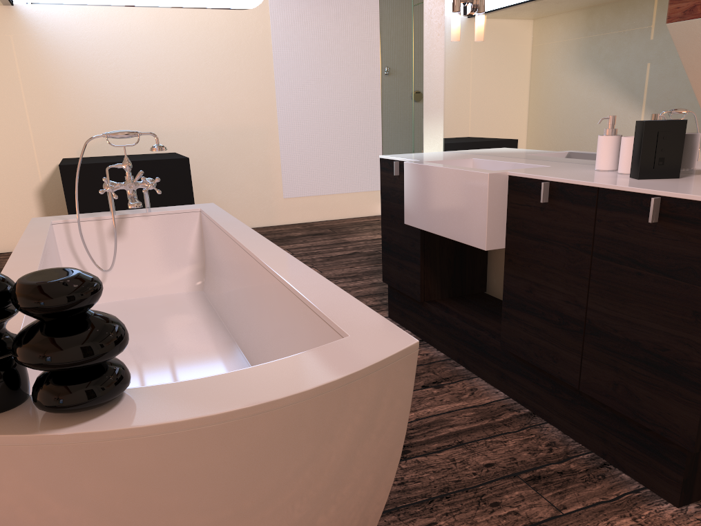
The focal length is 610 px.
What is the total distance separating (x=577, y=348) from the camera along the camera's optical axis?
1885 mm

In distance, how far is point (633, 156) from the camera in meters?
1.79

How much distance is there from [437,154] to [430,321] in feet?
2.63

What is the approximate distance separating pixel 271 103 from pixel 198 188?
3.42 feet

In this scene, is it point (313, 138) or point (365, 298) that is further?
point (313, 138)

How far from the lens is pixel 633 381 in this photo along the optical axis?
170 cm

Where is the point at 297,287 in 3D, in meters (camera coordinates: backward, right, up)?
(-1.49, -0.13, -0.06)

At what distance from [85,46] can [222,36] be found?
3.72 ft

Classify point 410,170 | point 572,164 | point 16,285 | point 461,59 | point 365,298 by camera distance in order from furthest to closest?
point 365,298
point 461,59
point 410,170
point 572,164
point 16,285

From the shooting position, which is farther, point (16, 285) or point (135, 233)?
point (135, 233)

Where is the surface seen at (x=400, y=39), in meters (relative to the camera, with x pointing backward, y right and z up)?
(-5.65, 0.45, 2.03)

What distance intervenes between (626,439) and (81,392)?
5.10 feet

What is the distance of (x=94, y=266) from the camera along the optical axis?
2.68 m

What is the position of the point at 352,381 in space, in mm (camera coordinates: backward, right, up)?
(-1004, 3, -196)

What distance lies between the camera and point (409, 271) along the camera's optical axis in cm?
289

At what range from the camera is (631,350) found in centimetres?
169

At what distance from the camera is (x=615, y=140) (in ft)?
6.50

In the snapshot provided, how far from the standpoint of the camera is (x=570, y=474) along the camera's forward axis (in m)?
1.82

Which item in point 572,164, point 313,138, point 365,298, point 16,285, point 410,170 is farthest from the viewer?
point 313,138

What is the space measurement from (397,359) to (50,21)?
199 inches

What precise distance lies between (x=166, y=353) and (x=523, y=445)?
123cm

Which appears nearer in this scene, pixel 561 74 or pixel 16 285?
pixel 16 285

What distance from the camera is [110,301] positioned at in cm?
268
